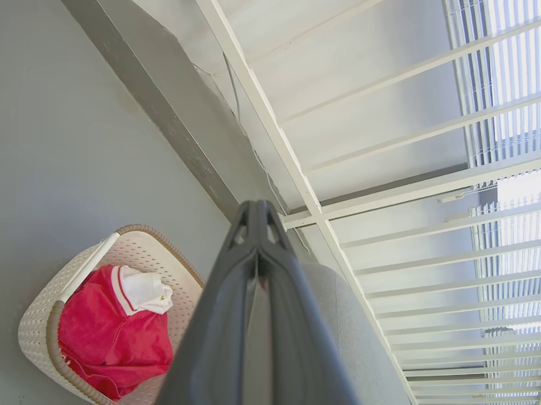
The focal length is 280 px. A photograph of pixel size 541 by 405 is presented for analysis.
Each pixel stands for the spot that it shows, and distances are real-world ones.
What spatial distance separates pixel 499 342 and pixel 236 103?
158.3 cm

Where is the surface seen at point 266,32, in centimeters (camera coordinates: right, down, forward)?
(-1.1, -52.8, 83.0)

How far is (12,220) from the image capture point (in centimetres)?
36.8

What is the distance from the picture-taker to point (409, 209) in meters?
1.175

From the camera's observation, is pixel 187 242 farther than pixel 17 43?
Yes

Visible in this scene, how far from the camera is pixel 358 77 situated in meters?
0.937

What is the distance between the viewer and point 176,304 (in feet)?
1.719

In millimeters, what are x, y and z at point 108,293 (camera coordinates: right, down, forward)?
(-245, 139, 396)

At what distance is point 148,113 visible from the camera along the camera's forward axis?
681mm

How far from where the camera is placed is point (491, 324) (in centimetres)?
126.5

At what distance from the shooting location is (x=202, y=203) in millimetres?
803

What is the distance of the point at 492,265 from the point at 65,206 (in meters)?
1.428

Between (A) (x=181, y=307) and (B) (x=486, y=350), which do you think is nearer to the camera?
(A) (x=181, y=307)

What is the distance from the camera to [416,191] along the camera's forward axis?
923 mm

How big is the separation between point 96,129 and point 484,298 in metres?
1.568

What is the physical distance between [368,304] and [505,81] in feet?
3.280

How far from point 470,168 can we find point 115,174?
1.016 metres

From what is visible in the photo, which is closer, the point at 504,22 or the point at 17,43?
the point at 17,43

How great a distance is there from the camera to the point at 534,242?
102.4 centimetres

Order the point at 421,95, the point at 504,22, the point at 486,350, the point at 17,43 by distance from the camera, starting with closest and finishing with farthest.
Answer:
the point at 17,43 < the point at 504,22 < the point at 421,95 < the point at 486,350

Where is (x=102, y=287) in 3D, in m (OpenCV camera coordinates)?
(-0.255, 0.130, 0.397)

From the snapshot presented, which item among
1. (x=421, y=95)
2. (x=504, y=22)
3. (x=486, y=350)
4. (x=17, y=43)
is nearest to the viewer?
(x=17, y=43)

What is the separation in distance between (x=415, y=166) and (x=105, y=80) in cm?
105.8
